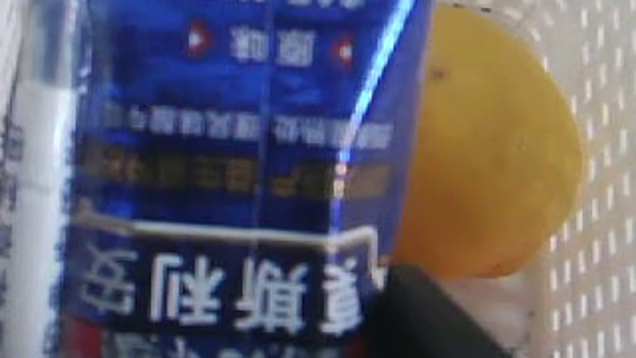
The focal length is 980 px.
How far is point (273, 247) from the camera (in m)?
0.10
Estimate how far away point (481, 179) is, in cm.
19.8
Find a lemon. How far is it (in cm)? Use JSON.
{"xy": [499, 152], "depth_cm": 19.7}
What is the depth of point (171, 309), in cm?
9.4
